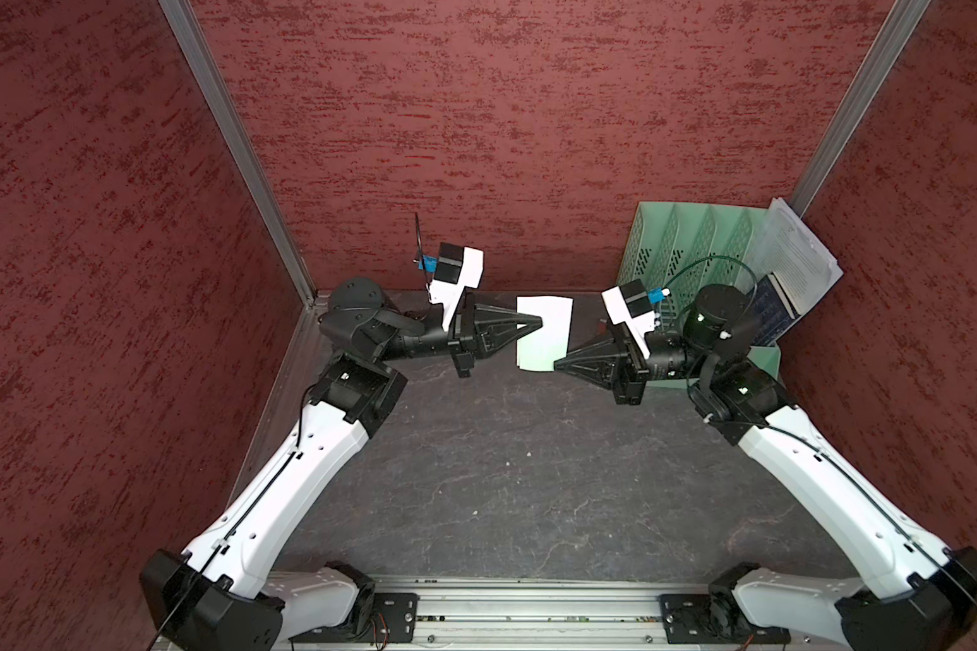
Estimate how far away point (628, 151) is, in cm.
95.1
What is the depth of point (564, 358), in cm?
56.5
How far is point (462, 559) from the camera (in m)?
0.816
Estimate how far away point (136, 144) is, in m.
0.692
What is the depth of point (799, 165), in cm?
98.1
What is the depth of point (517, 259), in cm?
118.5
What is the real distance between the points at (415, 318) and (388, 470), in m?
0.511
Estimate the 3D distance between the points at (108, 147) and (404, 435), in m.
0.672
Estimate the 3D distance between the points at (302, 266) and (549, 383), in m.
0.708
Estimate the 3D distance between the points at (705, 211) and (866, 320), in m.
0.390
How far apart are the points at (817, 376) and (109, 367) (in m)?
1.275
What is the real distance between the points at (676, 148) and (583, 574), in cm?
85.0
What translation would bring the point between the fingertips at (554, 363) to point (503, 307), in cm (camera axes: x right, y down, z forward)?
-6.3, -6.7, -5.1
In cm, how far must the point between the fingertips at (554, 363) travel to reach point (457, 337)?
14.5
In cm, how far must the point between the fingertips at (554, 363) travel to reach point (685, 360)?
15.8
